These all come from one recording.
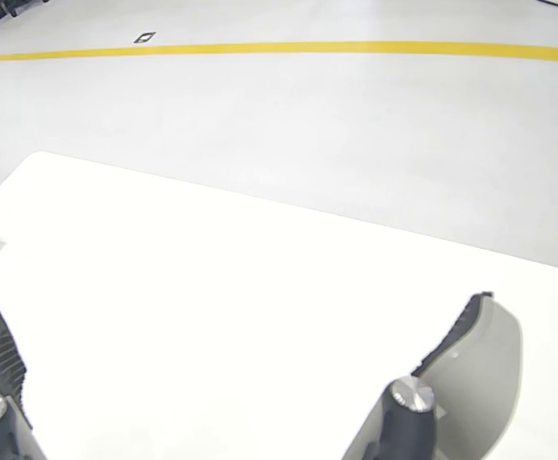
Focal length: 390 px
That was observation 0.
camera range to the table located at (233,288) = 1.4 ft.
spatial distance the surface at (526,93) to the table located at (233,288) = 4.9 ft.
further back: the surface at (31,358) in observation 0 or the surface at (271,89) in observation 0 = The surface at (271,89) in observation 0.
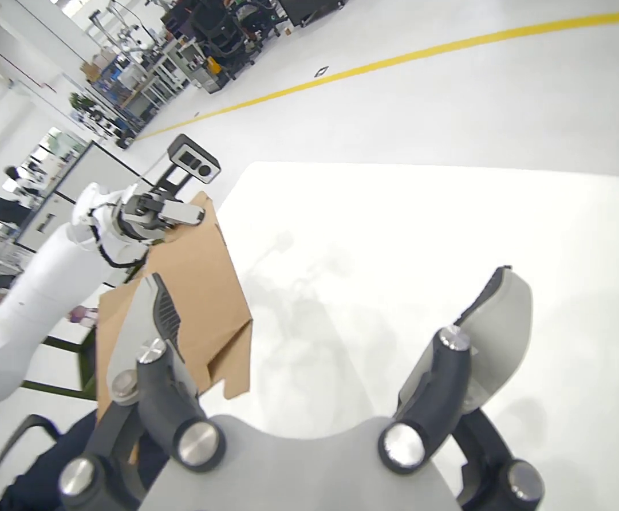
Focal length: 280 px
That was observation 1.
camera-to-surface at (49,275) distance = 1.2 ft.
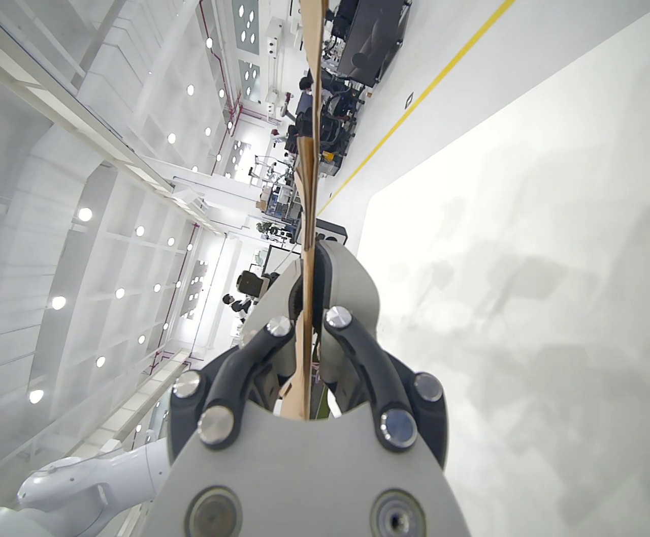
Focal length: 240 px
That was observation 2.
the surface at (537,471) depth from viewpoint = 0.6 ft.
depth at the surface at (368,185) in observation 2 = 8.6 ft.
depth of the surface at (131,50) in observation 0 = 7.7 ft.
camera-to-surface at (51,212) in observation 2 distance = 12.0 ft.
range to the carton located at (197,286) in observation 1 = 0.8 ft.
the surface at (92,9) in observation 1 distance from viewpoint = 14.1 ft.
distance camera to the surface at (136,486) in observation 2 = 1.3 ft.
